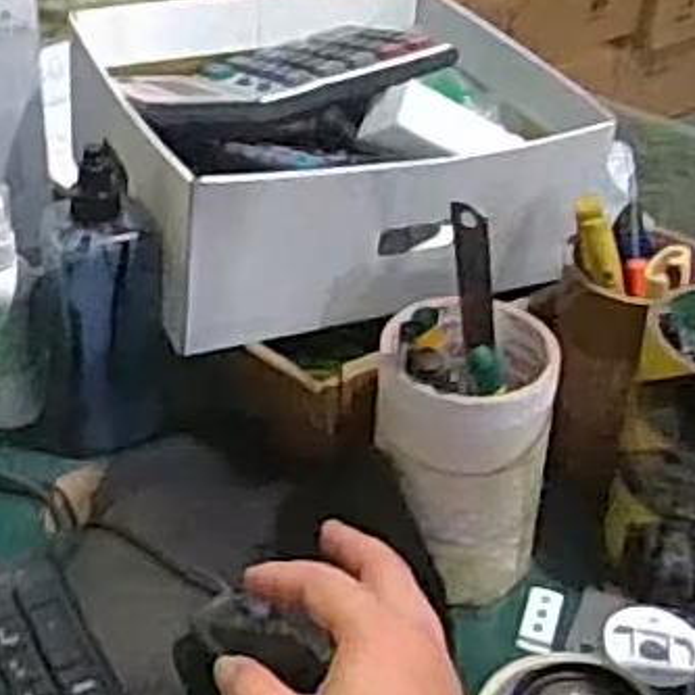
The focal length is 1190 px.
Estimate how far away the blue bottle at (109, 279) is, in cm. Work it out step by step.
Edges: (99, 142), (105, 454)
Real size ~ 17.0 cm
Apparent size = sqrt((105 - 99)**2 + (454 - 142)**2) = 312 px
Depth = focal length * real size / apparent size = 1190 * 17.0 / 312 = 64.8 cm
